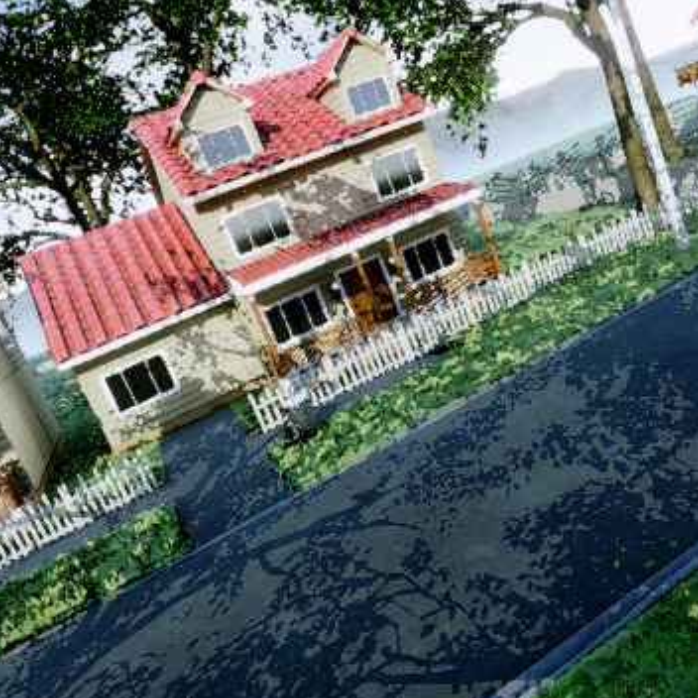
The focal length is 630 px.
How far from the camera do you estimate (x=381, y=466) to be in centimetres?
1212

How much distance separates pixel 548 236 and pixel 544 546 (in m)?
20.8

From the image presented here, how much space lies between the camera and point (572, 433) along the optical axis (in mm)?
10391

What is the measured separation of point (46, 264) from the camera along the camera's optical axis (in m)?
20.4

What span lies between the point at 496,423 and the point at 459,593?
458 cm

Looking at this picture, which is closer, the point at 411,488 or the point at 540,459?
the point at 540,459

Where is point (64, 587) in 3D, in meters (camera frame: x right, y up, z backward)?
(-5.27, -4.42, -12.30)

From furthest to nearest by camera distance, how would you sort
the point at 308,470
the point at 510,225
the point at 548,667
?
the point at 510,225, the point at 308,470, the point at 548,667

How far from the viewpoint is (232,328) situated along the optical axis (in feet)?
66.3

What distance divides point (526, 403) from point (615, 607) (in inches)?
229

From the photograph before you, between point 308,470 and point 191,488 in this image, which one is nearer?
point 308,470

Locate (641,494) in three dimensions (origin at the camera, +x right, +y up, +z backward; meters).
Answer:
(3.80, -1.87, -8.19)

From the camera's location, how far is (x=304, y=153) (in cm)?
1899

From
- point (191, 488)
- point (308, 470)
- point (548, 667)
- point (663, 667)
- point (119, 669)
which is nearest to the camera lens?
point (663, 667)

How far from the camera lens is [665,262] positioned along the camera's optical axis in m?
16.6

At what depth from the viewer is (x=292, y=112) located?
2078 centimetres

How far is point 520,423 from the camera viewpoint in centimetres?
1150

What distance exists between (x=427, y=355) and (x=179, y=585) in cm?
914

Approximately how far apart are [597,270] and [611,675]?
574 inches

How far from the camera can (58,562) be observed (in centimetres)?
1377

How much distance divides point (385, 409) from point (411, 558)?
19.2 feet

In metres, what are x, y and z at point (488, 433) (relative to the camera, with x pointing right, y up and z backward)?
(2.58, -1.52, -11.64)
